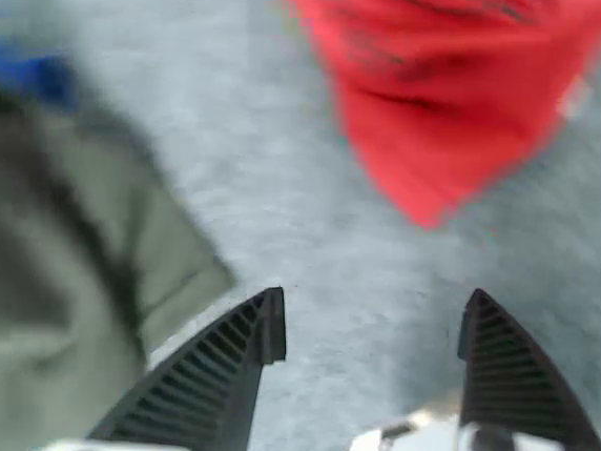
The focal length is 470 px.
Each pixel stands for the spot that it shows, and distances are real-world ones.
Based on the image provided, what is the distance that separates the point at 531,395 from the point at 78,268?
0.634 ft

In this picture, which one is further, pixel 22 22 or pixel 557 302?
pixel 22 22

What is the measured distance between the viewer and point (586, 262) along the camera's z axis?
21.6 cm

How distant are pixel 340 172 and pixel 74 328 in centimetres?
14.4

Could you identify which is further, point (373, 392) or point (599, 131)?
point (373, 392)

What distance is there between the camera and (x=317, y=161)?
231 millimetres

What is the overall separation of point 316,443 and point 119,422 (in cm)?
18.6

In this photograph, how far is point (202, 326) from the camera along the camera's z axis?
0.251 metres

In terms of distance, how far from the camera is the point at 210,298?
24.8 cm

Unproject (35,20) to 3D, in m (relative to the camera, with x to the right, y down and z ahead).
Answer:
(-0.137, -0.106, 0.248)

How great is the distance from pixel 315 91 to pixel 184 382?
16.6 cm

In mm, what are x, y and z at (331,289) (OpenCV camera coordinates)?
(16, 32, 237)

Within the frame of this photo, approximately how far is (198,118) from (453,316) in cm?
15.9

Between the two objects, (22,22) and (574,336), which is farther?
(22,22)

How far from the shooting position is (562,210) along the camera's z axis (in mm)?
215

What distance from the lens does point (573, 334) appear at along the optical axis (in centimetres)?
22.1

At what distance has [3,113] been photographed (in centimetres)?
20.4

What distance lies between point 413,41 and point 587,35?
74mm

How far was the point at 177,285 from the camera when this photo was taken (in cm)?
24.8

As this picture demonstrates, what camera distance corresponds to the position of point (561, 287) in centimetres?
21.9

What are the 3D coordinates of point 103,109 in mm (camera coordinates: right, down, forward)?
(-101, -59, 246)
